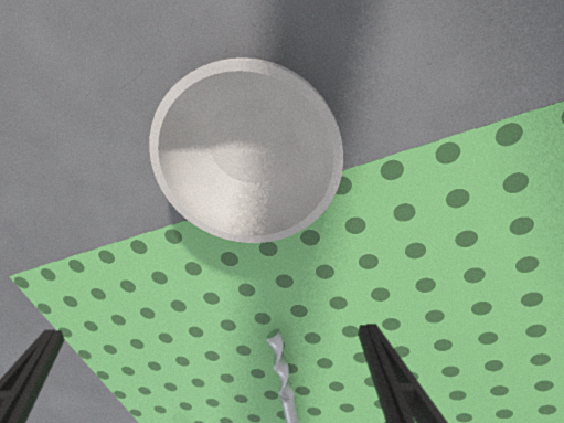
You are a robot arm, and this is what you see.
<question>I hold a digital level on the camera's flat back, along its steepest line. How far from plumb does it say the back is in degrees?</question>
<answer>59 degrees</answer>
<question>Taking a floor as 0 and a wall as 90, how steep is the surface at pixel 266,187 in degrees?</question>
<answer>28 degrees</answer>
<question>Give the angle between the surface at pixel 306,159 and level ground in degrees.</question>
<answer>33 degrees</answer>
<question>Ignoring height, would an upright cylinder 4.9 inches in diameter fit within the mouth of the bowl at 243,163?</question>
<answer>no</answer>
